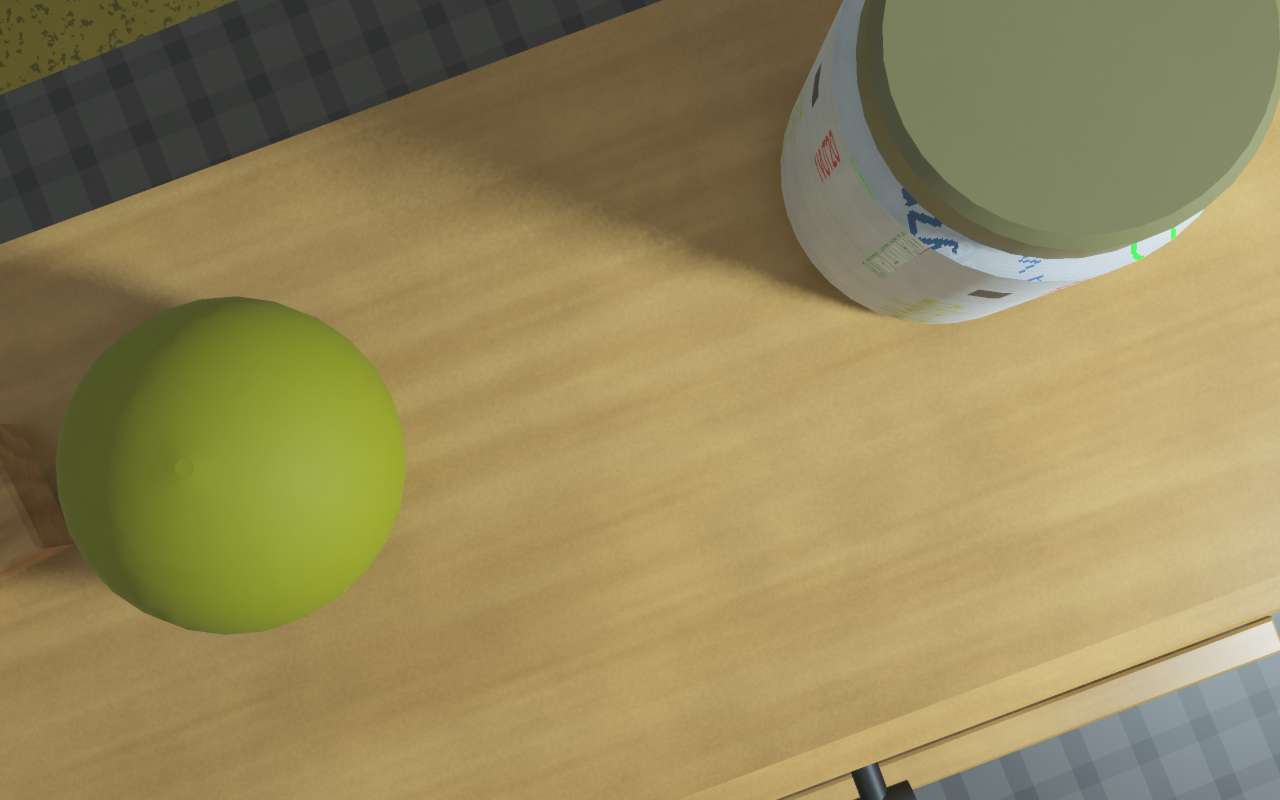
depth from camera for the point at (972,729)
Answer: 49.5 cm
Depth of the ball at (230,465) from the viewer?
Answer: 26.3 cm
delta depth the point at (919,765) vs the point at (798,525)?
Answer: 16.6 cm
quick q: the point at (449,657) under 20 cm from the cam? Return a boolean.
Answer: false
From the camera's viewpoint, is the point at (1019,765) closer in than the point at (262,667)? Return a boolean.
Answer: false
Please estimate how far the point at (1019,765) lies from the ball at (230,465).
Answer: 47.2 cm
